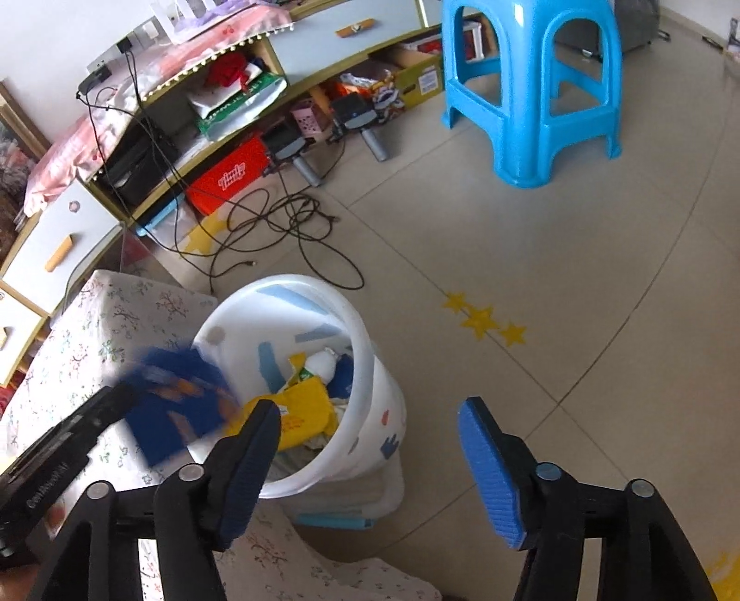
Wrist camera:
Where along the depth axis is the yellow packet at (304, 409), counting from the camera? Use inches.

12.2 inches

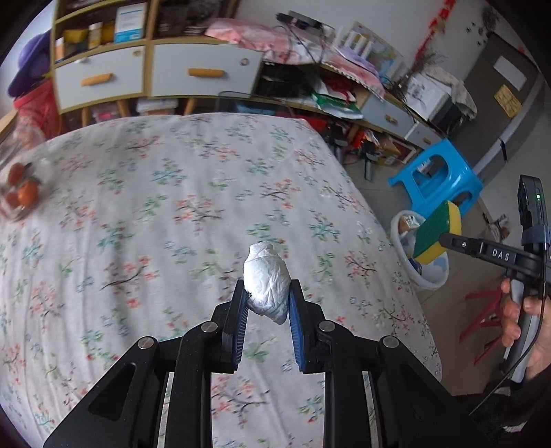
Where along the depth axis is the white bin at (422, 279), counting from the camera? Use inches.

12.4 inches

